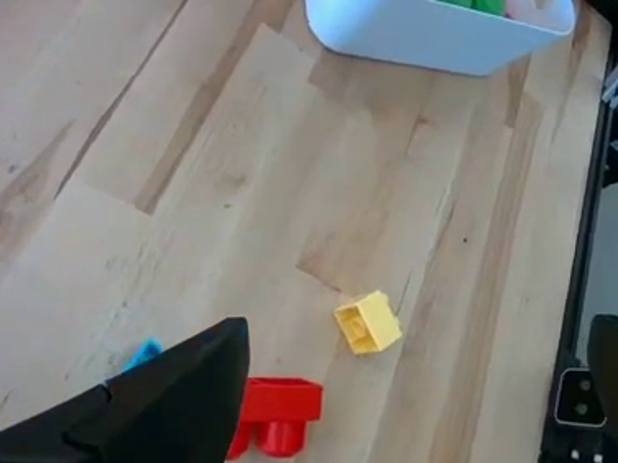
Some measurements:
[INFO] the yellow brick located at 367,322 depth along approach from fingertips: 7.1 inches
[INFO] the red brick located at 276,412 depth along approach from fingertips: 5.2 inches
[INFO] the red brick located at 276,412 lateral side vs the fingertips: left
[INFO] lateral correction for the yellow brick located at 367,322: left
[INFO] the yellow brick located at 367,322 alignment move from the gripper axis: left 0.6 inches, down 3.7 inches
